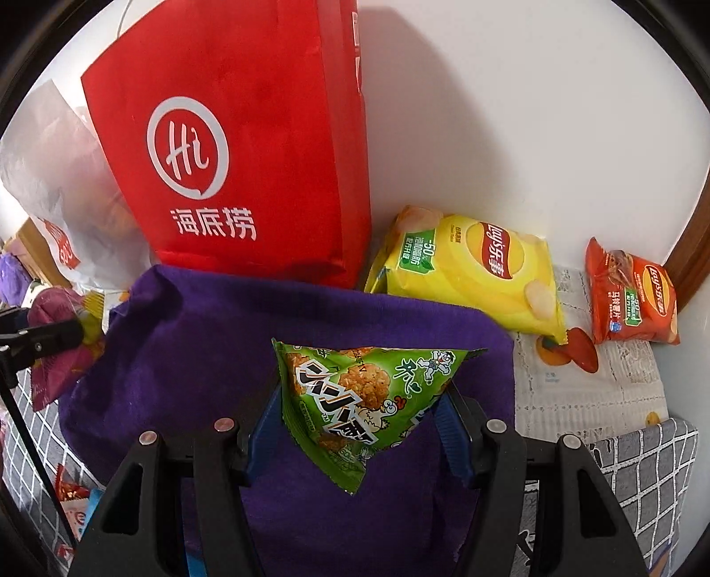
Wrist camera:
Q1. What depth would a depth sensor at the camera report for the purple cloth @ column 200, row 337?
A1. 21.5 cm

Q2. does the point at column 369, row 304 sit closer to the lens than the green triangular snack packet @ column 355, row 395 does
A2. no

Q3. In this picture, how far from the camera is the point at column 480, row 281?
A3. 20.7 cm

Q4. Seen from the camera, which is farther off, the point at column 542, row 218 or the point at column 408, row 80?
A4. the point at column 542, row 218

